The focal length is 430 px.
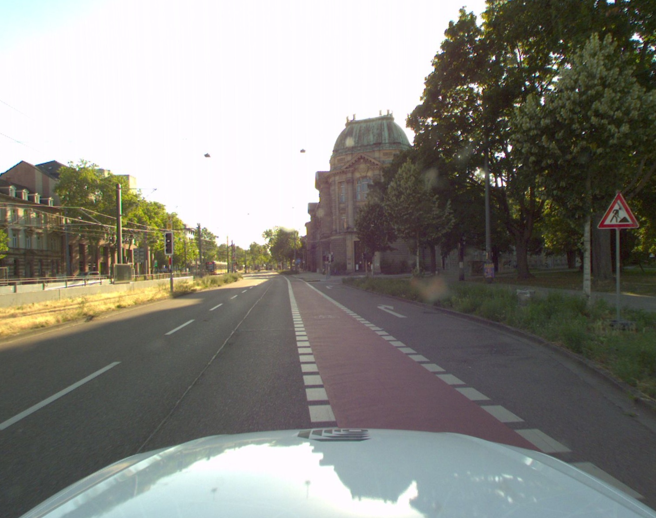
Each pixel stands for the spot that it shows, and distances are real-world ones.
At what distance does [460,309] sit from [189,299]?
13418mm

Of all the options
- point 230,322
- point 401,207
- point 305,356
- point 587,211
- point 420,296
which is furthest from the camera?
point 401,207

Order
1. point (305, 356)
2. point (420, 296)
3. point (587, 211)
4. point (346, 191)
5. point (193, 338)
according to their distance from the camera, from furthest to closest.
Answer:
point (346, 191), point (420, 296), point (587, 211), point (193, 338), point (305, 356)

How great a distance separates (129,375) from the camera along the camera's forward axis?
20.0 feet

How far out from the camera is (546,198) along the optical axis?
432 inches

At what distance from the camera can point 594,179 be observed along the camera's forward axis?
427 inches

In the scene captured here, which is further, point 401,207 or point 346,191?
point 346,191

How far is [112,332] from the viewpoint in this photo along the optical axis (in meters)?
10.3

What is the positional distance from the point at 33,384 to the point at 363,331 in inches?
254

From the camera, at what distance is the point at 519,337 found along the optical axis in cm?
916

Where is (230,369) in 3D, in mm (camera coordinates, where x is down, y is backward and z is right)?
(1630, -6421, -1465)

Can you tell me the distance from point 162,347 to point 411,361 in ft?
15.6

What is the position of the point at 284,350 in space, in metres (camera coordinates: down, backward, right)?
(1.66, -7.88, -0.79)

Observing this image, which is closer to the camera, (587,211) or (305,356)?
(305,356)

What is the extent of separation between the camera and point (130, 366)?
664cm

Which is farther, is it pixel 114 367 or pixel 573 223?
pixel 573 223

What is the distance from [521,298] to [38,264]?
80.0 meters

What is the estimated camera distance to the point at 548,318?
9.54 meters

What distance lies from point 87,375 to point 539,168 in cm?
1072

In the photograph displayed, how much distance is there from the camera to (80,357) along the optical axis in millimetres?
7322

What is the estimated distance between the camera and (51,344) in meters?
8.67

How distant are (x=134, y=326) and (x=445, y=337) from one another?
25.9 ft

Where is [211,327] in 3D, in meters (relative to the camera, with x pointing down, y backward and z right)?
(1.74, -11.04, -2.98)
